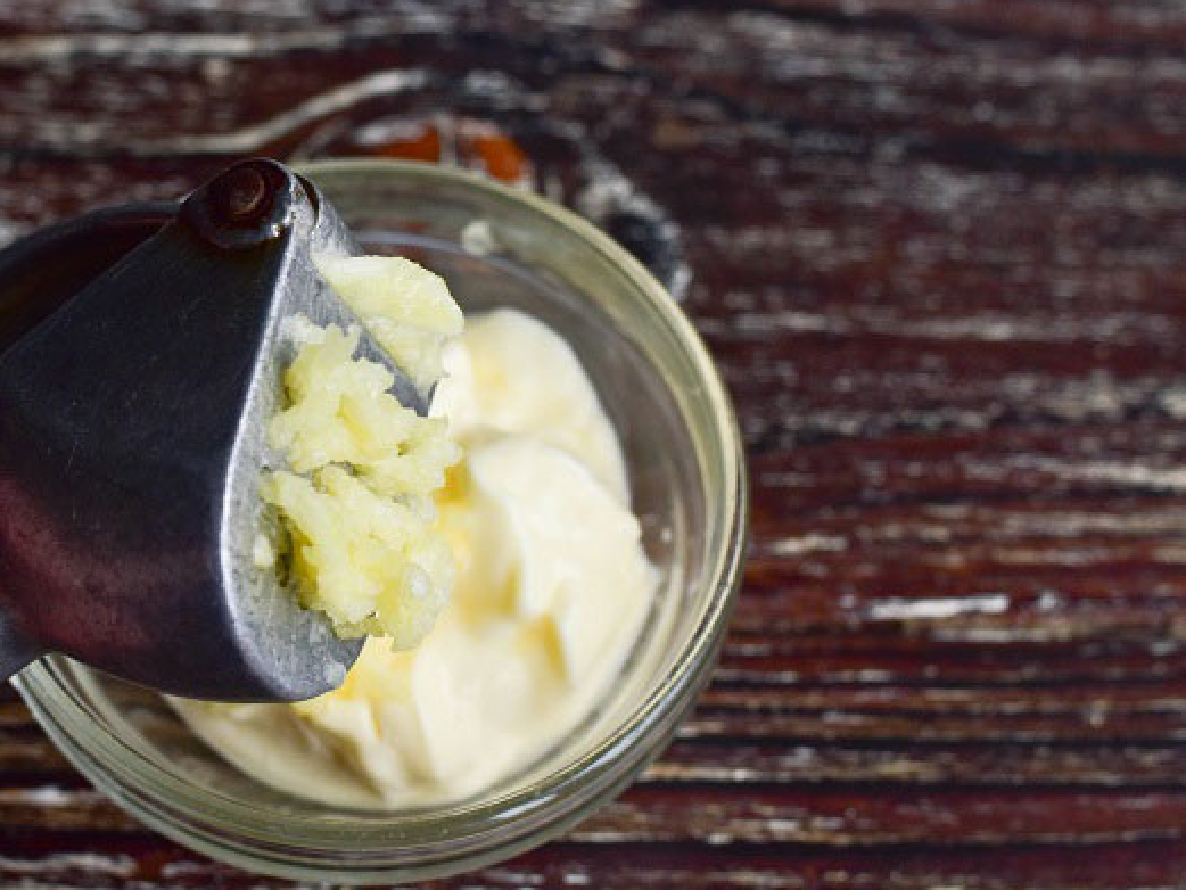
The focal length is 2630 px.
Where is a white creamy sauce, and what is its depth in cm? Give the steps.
Location: (497, 611)
Opposite edges: (360, 806), (593, 392)
Apparent span = sqrt((593 - 360)^2 + (806 - 392)^2) = 475 px
Actual span: about 5.9 cm
Depth = focal length * actual span / apparent span = 2630 * 5.9 / 475 = 32.7 cm
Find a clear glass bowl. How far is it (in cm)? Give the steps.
Location: (663, 501)
Opposite edges: (267, 870), (656, 283)
Apparent span = sqrt((656 - 267)^2 + (870 - 283)^2) = 704 px
Actual span: about 9.2 cm
Depth = focal length * actual span / apparent span = 2630 * 9.2 / 704 = 34.4 cm
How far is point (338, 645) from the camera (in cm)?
29.9
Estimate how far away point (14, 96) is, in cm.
40.9
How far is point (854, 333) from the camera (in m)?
0.394
